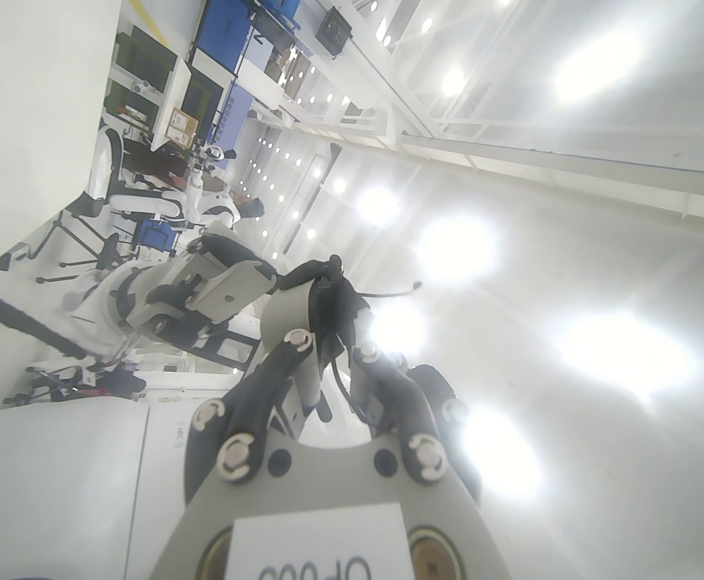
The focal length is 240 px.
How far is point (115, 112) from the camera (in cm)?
219.3
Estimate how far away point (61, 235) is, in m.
2.285
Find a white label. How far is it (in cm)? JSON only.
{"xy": [363, 542], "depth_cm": 5.0}
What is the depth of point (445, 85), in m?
4.295
